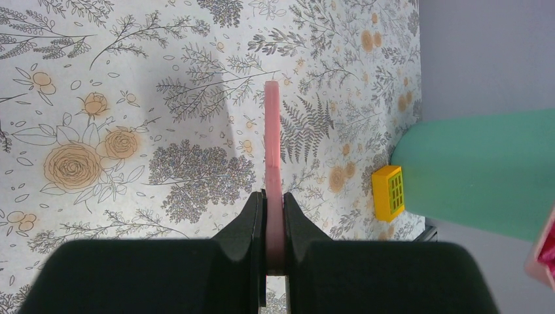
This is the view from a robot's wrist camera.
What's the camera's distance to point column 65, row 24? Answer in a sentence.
The range from the camera to point column 65, row 24 is 22.5 centimeters.

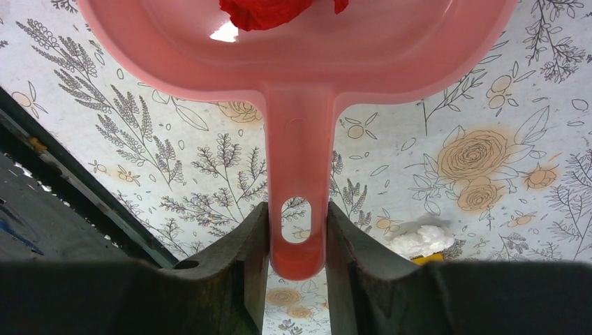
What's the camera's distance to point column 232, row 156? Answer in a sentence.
The range from the camera to point column 232, row 156 is 18.4 centimeters.

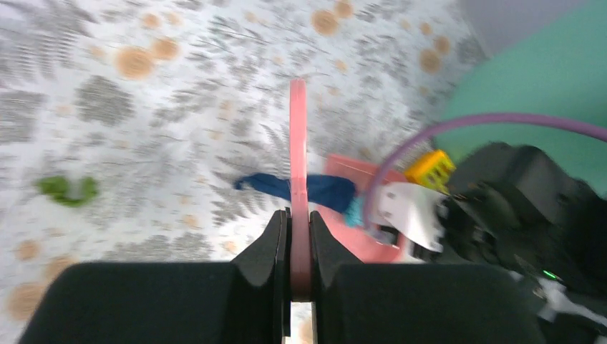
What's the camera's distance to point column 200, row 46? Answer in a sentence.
The range from the camera to point column 200, row 46 is 39.6 centimeters.

